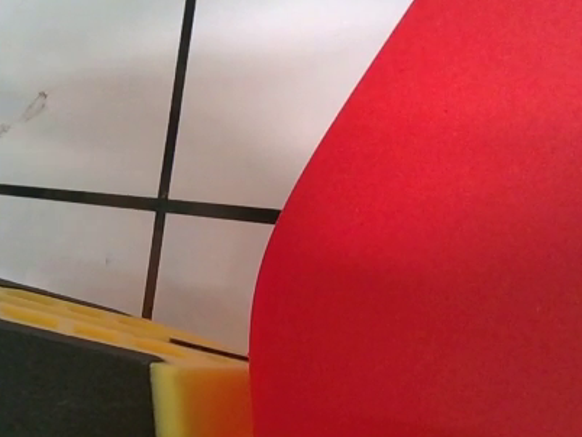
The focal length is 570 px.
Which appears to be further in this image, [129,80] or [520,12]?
[129,80]

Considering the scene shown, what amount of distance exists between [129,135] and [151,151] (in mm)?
11

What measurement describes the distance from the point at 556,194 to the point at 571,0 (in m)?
0.038

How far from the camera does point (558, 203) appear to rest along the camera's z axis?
116 mm

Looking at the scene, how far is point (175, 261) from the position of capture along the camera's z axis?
16.1 cm

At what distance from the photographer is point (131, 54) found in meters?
0.179

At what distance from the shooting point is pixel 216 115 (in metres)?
0.161

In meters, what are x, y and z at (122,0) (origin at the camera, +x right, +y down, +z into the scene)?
(-0.054, -0.069, 0.184)

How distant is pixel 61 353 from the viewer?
0.260ft

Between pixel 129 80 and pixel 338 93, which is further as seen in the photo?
pixel 129 80

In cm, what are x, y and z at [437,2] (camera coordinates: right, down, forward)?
(3.2, -4.7, 13.2)

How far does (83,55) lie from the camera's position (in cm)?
19.0

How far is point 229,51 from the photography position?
161 mm

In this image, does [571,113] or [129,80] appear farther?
[129,80]

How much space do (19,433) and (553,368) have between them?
0.315 ft

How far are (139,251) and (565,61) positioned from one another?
118 mm

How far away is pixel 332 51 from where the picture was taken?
14.6 centimetres
